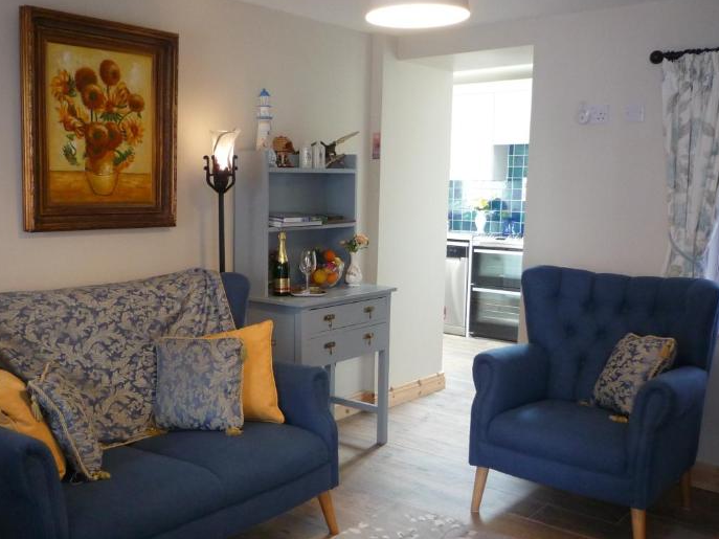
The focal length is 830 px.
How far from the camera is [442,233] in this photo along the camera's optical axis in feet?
18.0

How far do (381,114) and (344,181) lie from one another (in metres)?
0.57

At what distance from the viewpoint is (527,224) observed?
4.48 meters

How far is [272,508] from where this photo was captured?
2.97 m

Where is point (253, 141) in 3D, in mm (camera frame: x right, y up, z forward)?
(-539, 647, 4210)

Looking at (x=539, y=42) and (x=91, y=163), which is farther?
(x=539, y=42)

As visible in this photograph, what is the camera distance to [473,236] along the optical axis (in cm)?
740

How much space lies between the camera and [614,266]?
425cm

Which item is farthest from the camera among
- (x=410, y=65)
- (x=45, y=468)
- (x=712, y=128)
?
(x=410, y=65)

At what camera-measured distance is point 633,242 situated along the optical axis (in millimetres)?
4183

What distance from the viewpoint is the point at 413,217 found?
519cm

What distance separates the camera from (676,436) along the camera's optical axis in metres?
3.35

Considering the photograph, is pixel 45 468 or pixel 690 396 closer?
pixel 45 468

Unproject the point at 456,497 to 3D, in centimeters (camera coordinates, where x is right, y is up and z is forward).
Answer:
(43, -102, 372)

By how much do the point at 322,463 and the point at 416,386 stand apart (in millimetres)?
2215

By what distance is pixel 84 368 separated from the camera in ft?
9.73

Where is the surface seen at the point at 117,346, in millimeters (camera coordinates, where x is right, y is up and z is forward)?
(-924, -295, 3097)

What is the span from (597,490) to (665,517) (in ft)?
1.82

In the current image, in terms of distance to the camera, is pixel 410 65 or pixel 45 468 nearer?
pixel 45 468

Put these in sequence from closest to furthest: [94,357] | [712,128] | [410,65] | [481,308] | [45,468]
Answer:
[45,468], [94,357], [712,128], [410,65], [481,308]

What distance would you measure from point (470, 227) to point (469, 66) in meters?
2.75

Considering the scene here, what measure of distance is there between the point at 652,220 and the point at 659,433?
1300 mm

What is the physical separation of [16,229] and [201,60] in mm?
1248
